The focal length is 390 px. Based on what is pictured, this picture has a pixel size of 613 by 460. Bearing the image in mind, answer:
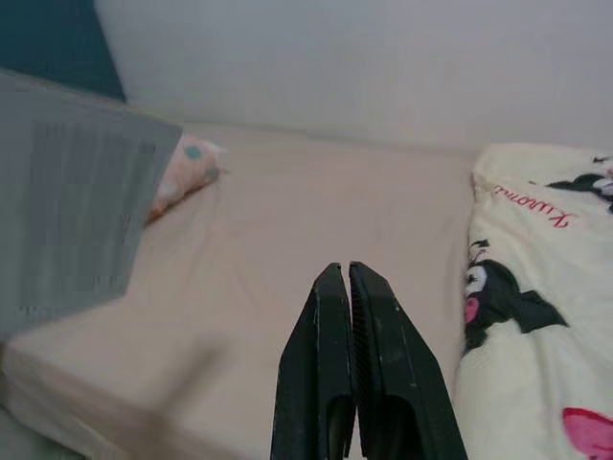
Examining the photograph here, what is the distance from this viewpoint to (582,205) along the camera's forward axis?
0.67 metres

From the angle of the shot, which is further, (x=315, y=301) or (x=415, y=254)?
(x=415, y=254)

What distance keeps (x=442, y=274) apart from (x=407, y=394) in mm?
599

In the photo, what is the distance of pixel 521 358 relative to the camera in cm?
43.4

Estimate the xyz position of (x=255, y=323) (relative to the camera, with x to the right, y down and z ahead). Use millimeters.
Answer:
(-77, 145, 573)

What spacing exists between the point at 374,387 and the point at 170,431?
0.50m

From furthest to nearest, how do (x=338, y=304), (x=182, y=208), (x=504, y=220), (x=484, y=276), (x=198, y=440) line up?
(x=182, y=208) → (x=504, y=220) → (x=484, y=276) → (x=198, y=440) → (x=338, y=304)

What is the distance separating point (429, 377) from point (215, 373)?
49.7cm

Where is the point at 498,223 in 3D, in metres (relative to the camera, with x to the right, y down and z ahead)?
(0.318, -0.002, 0.647)

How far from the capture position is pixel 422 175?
88.5 cm

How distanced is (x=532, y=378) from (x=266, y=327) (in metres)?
0.34

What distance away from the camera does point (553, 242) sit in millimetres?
599

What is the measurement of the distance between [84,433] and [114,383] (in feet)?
0.55

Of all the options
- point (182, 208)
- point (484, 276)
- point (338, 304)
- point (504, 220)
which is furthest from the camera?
point (182, 208)

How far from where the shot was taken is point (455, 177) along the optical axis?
0.87m

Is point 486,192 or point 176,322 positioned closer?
point 176,322

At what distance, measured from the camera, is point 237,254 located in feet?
2.31

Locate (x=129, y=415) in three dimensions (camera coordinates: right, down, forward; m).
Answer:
(-0.231, 0.247, 0.502)

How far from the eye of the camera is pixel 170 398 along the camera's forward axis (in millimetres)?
494

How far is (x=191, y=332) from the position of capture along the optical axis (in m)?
0.57

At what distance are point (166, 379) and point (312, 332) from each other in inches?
20.00

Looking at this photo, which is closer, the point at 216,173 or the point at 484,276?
the point at 484,276

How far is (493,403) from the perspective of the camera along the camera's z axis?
39.9cm
